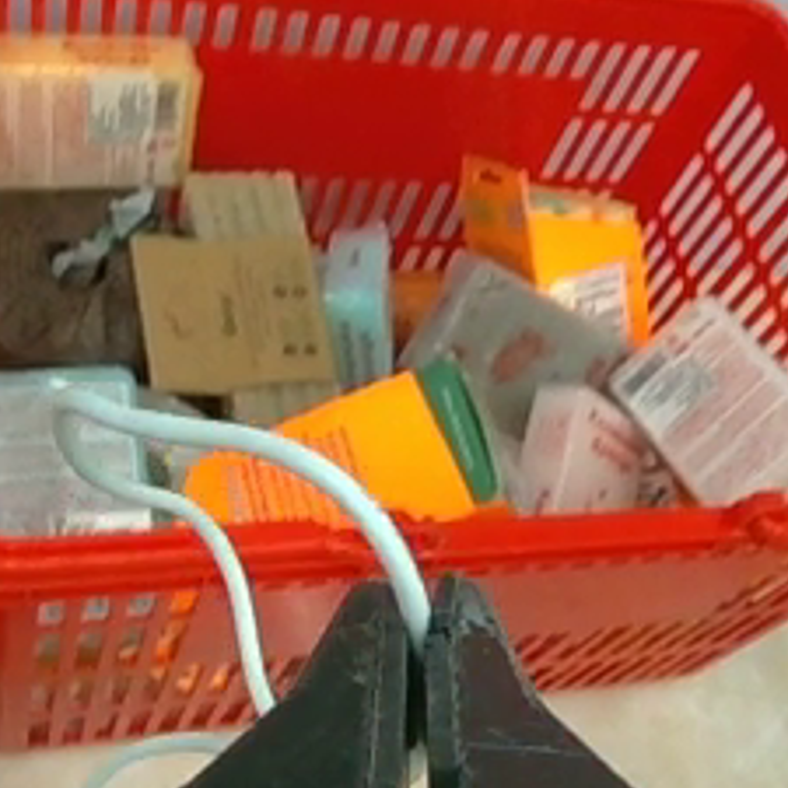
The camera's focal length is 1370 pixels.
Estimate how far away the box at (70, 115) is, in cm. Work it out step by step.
Actual span: about 6.9 cm
Endpoints: (70, 36), (70, 187)
Span in the image = 187 - 36 = 151 px
Depth = focal length * actual span / span in the image = 1370 * 6.9 / 151 = 62.6 cm
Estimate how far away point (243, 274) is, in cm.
60.8
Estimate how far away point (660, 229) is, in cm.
78.1
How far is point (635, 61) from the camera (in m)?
0.72
